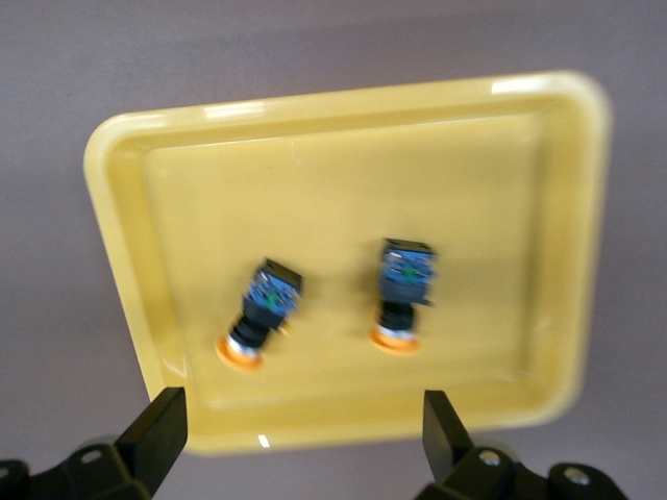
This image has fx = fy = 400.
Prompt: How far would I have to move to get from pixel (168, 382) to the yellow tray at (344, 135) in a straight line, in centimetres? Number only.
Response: 22.5

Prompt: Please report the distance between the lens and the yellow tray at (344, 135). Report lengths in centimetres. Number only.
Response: 27.7

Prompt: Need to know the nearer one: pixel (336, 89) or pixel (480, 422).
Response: pixel (336, 89)

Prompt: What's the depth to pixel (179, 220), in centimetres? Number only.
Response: 29.2

